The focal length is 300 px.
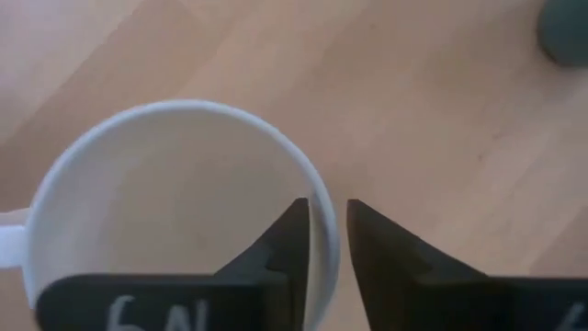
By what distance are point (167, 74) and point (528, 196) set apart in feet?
0.770

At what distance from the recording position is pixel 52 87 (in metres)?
0.163

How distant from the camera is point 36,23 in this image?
0.528 feet

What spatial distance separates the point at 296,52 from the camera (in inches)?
6.85

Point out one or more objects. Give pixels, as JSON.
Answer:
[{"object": "handle", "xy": [8, 241]}]

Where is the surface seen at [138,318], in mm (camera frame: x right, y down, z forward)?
(-19, 19, 37)

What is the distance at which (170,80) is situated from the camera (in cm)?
16.9

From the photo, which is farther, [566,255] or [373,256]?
[566,255]

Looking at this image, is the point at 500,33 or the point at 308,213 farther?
the point at 500,33

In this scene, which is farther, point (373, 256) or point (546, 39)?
point (546, 39)

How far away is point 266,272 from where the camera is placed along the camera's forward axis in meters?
0.036

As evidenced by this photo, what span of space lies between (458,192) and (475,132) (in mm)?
39

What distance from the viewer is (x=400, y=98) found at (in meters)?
0.181

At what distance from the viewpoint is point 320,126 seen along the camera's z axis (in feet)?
0.581

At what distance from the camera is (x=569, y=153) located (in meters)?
0.192

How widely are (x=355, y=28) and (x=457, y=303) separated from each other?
16.8 cm

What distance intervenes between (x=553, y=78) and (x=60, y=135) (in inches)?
11.79

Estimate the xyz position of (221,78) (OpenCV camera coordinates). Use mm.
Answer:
(-41, -50, 171)
